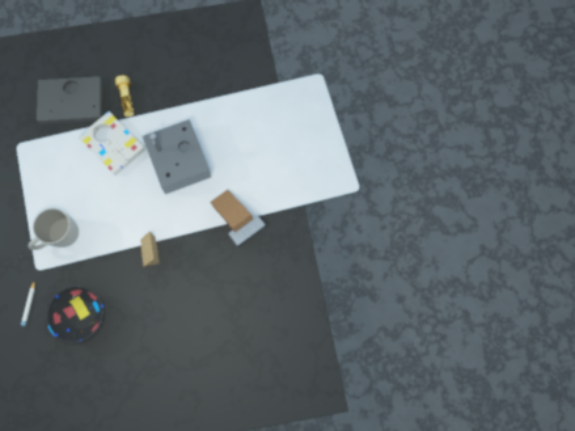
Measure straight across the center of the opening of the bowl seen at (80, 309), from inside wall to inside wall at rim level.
104 millimeters

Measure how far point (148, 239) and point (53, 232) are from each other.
212 millimeters

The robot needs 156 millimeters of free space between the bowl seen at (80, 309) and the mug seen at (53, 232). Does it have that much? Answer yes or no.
No

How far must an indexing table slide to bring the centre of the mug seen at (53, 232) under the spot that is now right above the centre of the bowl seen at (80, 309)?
173 millimeters

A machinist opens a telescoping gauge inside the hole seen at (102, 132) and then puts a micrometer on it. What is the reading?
43 millimeters

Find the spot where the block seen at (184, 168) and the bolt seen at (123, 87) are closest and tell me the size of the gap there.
74 millimeters

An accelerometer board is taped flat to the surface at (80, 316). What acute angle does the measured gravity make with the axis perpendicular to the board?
0 deg

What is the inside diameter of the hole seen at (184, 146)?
26 millimeters

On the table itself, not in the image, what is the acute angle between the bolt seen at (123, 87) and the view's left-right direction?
75 deg

